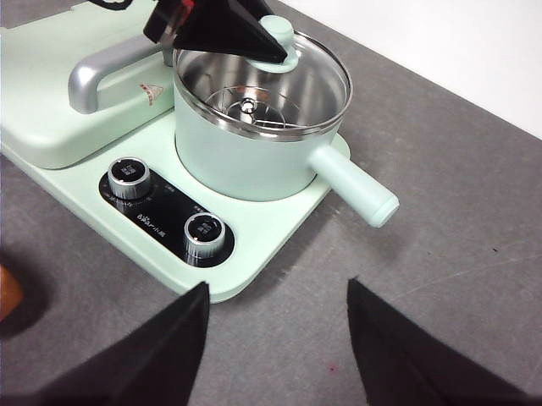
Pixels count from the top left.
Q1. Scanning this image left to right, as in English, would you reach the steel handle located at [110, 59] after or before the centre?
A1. before

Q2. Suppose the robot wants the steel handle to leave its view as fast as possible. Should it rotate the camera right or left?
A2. right

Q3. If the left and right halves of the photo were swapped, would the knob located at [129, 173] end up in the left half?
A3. no

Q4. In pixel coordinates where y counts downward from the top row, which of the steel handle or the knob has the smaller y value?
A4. the steel handle

